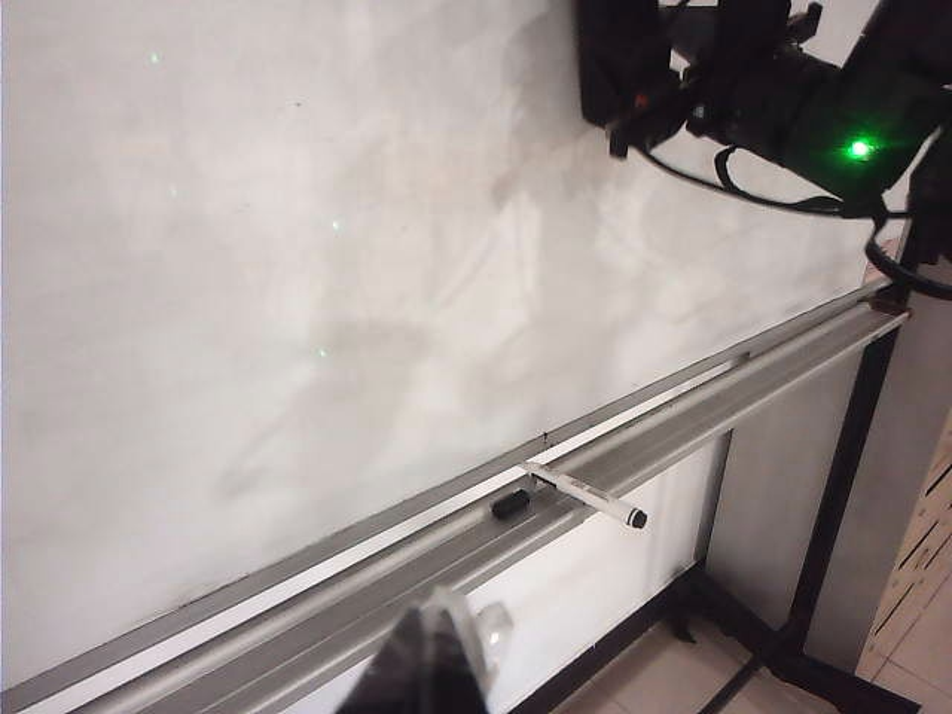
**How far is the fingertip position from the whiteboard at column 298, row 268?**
12.6 in from the fingertips.

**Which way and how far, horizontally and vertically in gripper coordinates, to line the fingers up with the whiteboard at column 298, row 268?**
You'd move 4.0 in left and 2.5 in down.

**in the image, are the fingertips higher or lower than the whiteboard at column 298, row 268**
In the image, the fingertips appear lower than the whiteboard at column 298, row 268.

